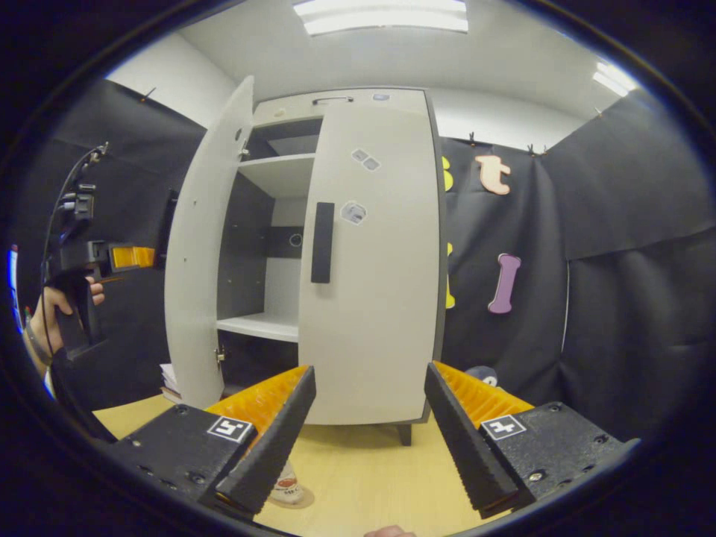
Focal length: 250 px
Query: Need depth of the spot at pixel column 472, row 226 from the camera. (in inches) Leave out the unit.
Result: 37.8
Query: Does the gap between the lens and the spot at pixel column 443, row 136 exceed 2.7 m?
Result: Nope.
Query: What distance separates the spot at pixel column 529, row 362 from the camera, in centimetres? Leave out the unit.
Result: 86.1
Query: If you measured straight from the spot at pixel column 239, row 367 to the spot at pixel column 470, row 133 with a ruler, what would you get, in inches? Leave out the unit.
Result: 65.1
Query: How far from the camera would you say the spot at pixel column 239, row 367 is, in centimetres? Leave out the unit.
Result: 58.5
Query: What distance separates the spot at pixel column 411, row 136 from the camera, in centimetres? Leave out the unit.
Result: 45.8
